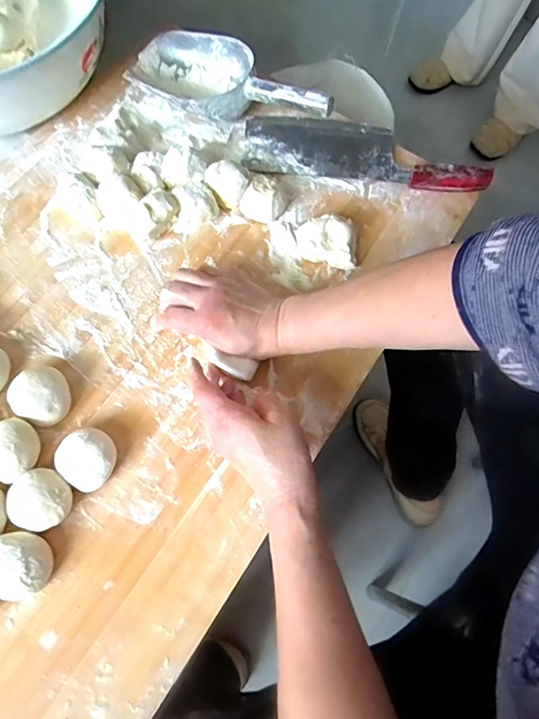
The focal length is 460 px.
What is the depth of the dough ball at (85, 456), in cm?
42.7
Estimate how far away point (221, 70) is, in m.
0.543
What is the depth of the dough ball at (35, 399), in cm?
44.3
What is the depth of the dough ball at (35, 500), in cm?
41.2
